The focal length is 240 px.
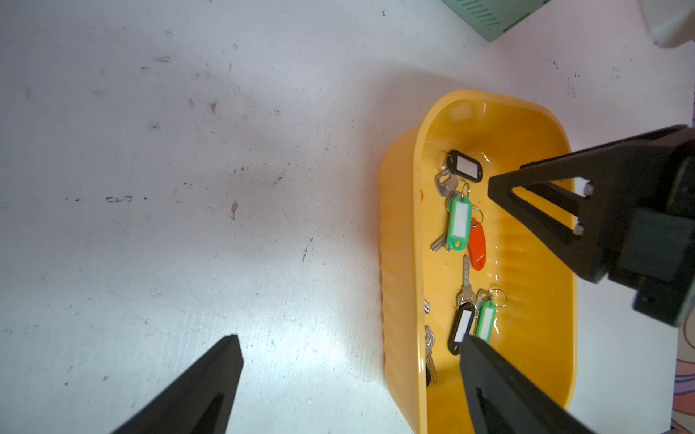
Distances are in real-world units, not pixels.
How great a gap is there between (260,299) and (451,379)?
0.641ft

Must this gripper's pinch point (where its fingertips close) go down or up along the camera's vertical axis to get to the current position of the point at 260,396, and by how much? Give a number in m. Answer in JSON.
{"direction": "down", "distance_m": 0.068}

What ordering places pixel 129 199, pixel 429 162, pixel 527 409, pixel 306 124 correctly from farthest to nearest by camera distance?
pixel 429 162
pixel 306 124
pixel 129 199
pixel 527 409

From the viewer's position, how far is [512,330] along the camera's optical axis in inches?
9.61

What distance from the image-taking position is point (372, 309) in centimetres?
20.1

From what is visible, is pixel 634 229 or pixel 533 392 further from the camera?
pixel 634 229

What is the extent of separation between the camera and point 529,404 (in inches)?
2.44

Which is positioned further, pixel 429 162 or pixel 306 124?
pixel 429 162

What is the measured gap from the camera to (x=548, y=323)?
0.217 meters

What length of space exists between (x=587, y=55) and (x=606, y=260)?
1.144 ft

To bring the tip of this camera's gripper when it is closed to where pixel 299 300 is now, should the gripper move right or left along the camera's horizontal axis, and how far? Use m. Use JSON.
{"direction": "left", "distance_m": 0.036}

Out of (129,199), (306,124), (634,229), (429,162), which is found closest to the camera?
(634,229)

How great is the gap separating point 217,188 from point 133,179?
4.3 centimetres

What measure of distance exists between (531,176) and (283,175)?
6.85 inches

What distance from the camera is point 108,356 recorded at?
0.137 metres

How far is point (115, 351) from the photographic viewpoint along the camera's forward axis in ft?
0.452

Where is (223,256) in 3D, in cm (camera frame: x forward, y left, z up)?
(15.9, 8.2, -2.6)

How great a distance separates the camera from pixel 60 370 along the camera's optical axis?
0.129 meters

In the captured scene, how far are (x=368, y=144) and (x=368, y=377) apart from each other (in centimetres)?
18.0

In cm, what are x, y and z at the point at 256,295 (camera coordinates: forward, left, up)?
(16.7, 6.3, -5.3)

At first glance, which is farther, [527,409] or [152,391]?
[152,391]

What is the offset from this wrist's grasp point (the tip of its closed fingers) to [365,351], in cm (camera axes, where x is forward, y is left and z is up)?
(10.4, -1.4, -5.6)

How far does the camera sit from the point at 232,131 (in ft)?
0.528

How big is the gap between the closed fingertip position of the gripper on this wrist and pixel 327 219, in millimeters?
103

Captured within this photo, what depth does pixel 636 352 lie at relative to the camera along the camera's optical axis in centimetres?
38.6

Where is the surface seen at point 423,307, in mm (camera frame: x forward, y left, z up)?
(145, -45, -53)

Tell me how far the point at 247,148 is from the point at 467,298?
0.761 feet
